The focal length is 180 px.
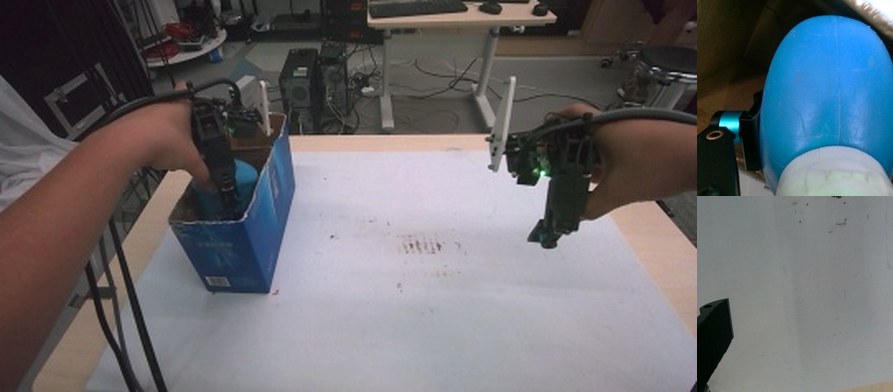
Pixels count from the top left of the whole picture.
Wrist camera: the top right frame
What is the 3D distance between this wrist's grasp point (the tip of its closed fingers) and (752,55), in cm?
15.4

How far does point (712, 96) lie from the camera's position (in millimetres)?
133

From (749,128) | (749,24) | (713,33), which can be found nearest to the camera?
(749,128)

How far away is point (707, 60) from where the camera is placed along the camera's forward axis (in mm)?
129

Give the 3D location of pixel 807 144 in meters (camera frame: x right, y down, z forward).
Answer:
(0.005, 0.017, 0.065)

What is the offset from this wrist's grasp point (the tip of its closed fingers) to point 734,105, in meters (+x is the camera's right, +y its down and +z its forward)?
(-0.063, 0.003, 0.029)

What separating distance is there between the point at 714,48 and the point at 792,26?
11.5cm

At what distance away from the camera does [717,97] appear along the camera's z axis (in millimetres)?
136

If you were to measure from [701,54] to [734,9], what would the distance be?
4.3cm

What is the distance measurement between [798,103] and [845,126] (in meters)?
0.020

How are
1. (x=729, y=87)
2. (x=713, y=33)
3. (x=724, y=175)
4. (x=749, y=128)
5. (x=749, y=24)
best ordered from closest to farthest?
(x=724, y=175), (x=749, y=128), (x=713, y=33), (x=729, y=87), (x=749, y=24)

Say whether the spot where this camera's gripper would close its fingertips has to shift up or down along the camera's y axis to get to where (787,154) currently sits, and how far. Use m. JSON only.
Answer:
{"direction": "down", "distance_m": 0.019}

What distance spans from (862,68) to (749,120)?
53mm

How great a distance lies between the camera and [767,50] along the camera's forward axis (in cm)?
23.1

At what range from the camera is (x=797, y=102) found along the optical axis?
0.069 metres

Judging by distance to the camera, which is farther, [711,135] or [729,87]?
[729,87]

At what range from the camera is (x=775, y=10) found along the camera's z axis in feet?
0.693

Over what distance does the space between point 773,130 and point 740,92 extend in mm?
100

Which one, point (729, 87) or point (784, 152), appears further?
point (729, 87)

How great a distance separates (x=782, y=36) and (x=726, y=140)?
17.8 centimetres

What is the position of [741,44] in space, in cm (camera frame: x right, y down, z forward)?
(-5.9, -5.9, 20.0)

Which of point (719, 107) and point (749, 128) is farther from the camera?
point (719, 107)

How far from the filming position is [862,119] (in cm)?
6.6

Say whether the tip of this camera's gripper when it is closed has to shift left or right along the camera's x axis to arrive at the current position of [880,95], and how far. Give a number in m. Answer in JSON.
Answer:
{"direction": "right", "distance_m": 0.017}

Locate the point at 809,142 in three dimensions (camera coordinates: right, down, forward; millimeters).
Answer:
(5, 16, 65)

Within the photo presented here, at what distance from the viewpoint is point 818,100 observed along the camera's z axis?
6.8 cm

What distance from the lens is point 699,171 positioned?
0.058 meters
